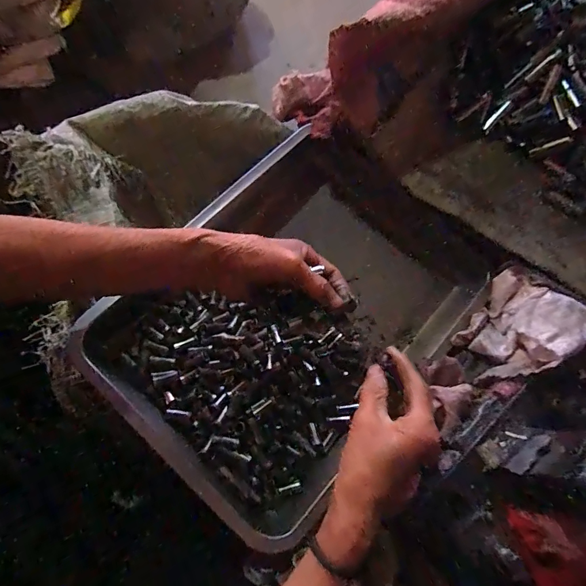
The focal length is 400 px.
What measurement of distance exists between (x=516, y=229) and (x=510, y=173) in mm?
68

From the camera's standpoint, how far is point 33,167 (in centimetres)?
41.5

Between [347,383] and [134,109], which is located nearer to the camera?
[347,383]

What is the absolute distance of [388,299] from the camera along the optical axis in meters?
0.47

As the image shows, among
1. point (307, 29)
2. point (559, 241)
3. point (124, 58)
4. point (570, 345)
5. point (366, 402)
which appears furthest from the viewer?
point (307, 29)

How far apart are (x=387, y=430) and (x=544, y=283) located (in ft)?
0.78

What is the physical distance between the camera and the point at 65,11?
2.586 ft

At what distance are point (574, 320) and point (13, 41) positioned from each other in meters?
1.06

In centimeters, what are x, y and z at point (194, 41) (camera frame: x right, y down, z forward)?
(-26.0, -65.6, 105.1)

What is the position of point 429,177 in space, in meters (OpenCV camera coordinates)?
(0.147, -0.125, 0.440)

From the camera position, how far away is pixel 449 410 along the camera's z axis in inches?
14.00

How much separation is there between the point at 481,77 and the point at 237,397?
0.43 meters

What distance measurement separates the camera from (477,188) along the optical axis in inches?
17.46

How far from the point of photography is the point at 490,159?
45.3cm

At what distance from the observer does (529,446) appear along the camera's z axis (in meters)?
0.33

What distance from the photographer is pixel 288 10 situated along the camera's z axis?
1.32 meters

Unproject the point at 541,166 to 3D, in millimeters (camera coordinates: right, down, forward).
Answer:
(269, -136, 443)

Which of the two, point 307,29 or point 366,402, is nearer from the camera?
point 366,402

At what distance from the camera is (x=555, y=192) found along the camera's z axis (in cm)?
43.5

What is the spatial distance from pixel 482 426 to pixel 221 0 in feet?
3.66

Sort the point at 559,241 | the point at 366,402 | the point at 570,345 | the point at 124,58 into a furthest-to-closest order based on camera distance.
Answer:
the point at 124,58 > the point at 559,241 > the point at 570,345 > the point at 366,402

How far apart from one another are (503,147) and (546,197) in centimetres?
7.3

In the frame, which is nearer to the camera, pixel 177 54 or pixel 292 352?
pixel 292 352
